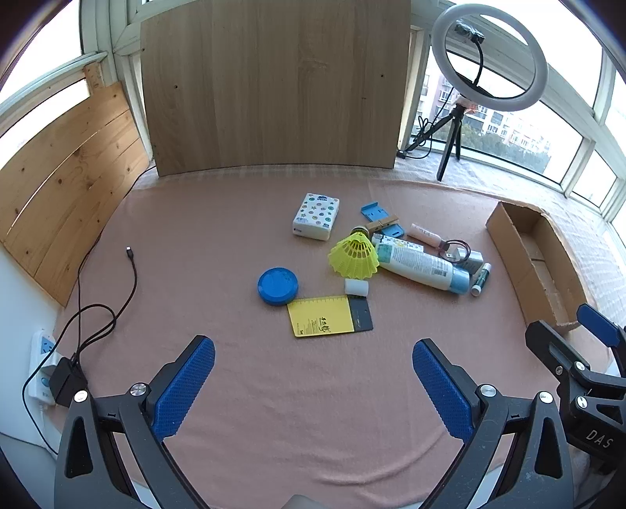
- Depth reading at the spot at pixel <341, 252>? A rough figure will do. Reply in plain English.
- Maybe 29 centimeters.
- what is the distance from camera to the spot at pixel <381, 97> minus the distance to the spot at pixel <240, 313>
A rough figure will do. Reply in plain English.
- Around 9 centimeters deeper.
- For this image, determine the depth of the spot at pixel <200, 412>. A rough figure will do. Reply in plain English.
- Looks like 21 centimeters.
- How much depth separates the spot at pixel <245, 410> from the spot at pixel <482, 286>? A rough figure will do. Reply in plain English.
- Approximately 8 centimeters.
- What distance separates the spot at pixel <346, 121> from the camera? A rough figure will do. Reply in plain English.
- It's about 41 centimeters away.
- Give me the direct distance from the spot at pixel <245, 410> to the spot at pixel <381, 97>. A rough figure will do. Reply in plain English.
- About 55 centimeters.
